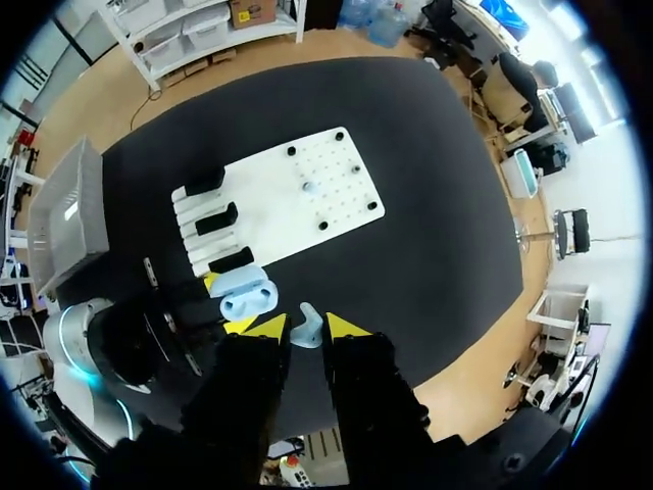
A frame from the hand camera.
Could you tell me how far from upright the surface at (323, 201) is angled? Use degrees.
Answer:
90
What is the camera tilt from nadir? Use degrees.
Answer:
10
